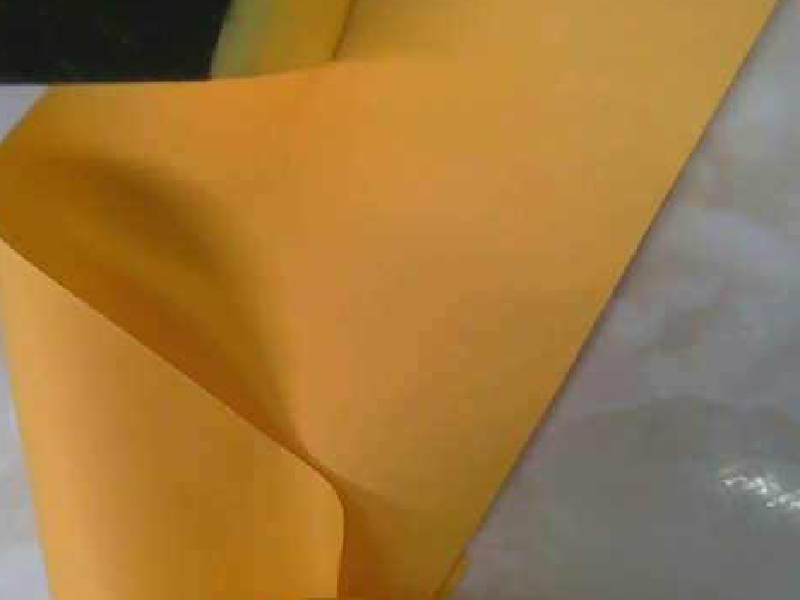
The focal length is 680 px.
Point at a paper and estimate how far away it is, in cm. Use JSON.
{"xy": [298, 299], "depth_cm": 10.1}
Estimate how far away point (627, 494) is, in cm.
8.8
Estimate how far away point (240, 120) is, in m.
0.103
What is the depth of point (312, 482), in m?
0.100
